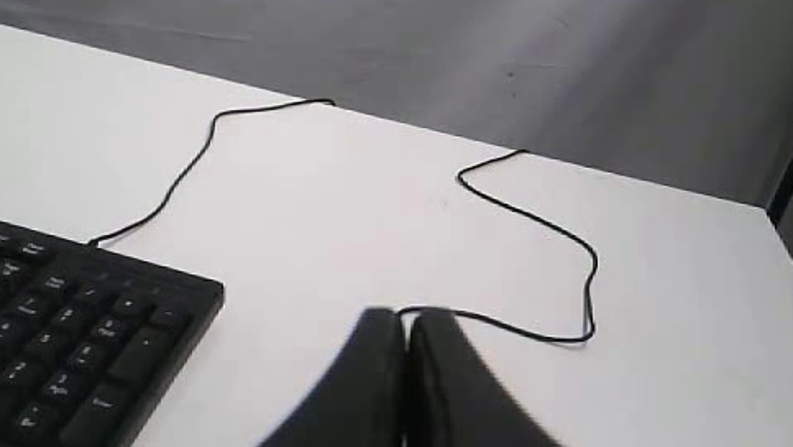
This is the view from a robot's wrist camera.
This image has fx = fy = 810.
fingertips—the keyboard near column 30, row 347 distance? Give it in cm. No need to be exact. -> 28
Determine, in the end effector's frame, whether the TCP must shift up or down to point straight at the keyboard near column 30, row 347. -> down
